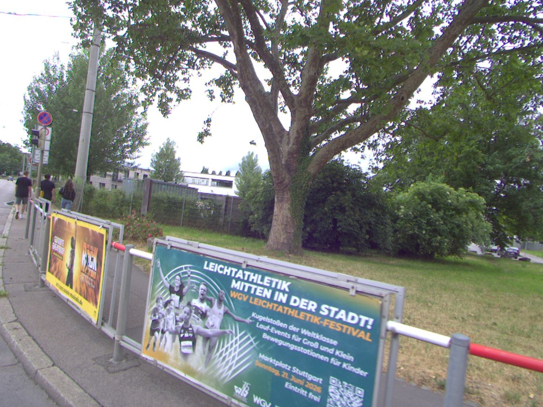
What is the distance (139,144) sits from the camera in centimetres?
3131

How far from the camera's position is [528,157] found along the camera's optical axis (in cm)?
2468

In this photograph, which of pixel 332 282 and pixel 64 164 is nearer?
pixel 332 282

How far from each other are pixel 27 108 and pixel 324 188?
2342 cm

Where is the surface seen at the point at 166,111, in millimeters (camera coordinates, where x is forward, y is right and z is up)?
(17825, -4896, 4087)

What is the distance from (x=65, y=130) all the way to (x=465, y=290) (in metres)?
25.2

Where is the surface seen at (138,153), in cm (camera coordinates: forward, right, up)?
(3183, -1102, 397)

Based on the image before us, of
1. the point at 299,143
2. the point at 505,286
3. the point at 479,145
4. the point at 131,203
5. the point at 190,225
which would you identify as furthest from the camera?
the point at 479,145

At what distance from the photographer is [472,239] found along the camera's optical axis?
19834 mm

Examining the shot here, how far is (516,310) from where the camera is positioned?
26.7 feet

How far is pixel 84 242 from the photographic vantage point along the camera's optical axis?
157 inches

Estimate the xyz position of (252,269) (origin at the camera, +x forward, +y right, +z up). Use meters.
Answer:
(8.08, -0.41, -1.33)

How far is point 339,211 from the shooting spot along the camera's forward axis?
57.1 feet

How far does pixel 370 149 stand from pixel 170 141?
47.3 m

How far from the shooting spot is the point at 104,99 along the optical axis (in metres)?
30.5

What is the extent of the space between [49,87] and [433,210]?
26.4 m

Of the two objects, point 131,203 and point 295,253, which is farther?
point 131,203

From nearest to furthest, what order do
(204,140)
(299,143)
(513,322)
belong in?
(513,322)
(299,143)
(204,140)

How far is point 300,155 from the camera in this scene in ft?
36.3

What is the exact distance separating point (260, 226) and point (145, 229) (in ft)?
26.3

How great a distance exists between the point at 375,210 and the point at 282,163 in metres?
7.70

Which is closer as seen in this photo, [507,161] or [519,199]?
[519,199]

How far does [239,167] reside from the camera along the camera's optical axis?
63123 millimetres
